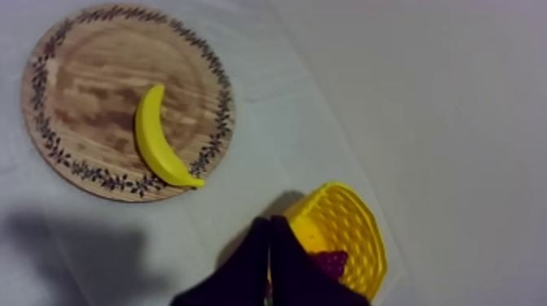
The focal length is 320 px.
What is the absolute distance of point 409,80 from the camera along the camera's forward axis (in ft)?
1.72

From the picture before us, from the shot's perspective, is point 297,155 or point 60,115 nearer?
point 60,115

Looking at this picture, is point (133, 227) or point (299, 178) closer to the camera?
point (133, 227)

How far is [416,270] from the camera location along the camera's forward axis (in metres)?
0.60

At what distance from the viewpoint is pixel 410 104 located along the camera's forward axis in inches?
21.08

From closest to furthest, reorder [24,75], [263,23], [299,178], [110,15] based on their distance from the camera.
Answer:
[24,75] → [110,15] → [299,178] → [263,23]

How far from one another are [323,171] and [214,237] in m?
0.24

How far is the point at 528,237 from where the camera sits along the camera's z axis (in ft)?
1.46

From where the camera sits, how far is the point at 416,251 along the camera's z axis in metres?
0.59

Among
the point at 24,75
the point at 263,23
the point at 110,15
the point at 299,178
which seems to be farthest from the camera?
the point at 263,23

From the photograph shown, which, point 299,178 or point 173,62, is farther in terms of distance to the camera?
point 299,178

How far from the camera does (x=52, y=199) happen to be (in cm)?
27.3

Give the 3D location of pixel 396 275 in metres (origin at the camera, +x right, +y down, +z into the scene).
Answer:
(0.236, 0.251, 0.589)

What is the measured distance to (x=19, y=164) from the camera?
0.26 m

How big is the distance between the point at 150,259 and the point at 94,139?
153 mm

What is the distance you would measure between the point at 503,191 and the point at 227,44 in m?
0.55

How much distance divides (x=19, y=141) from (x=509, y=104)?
0.69m

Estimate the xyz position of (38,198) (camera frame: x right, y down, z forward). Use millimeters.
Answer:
(-260, 47, 262)

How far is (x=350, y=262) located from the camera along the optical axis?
46.2cm

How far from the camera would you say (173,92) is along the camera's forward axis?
41.5 centimetres

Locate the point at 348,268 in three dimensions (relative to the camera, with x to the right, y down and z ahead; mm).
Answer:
(102, 176, 459)

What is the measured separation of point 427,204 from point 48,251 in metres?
0.61

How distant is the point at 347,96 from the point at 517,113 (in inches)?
12.79
